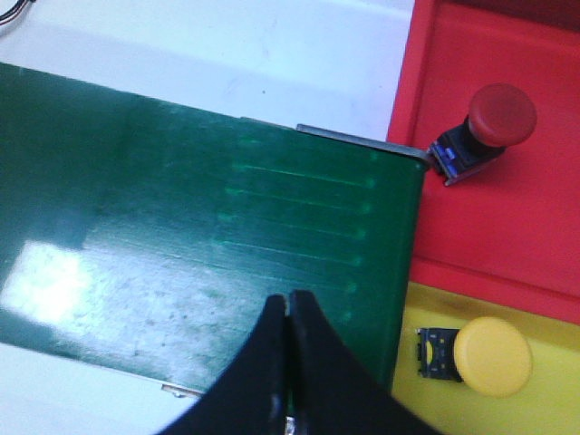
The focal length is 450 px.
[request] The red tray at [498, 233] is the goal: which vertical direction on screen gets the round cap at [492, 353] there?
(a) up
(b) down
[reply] a
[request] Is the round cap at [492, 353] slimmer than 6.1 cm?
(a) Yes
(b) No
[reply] a
